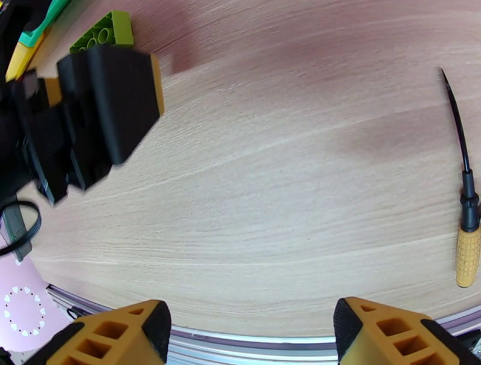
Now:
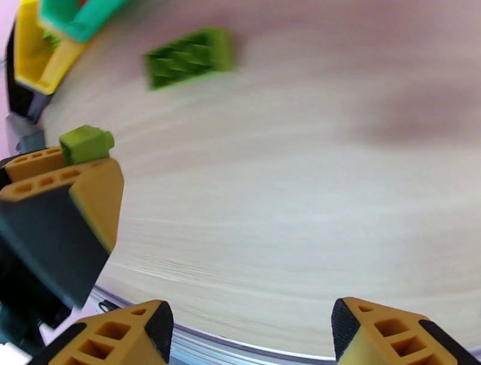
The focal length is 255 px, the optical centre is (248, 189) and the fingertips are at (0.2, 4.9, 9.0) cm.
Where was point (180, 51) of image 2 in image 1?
[92, 38]
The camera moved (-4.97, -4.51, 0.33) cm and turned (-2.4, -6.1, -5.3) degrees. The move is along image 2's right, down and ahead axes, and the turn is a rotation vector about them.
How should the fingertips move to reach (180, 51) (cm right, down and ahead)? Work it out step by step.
Same point in image 1: (92, 38)
Lens distortion: too large to triangulate
Depth: about 14.3 cm
Right of the camera: about -4.5 cm
Down from the camera: about -9.0 cm
From the fingertips = (right, down, depth) - fingertips = (-4.5, -9.0, 14.3) - (0.2, 4.9, 9.0) = (-4.7, -13.9, 5.3) cm
Between the fingers? no
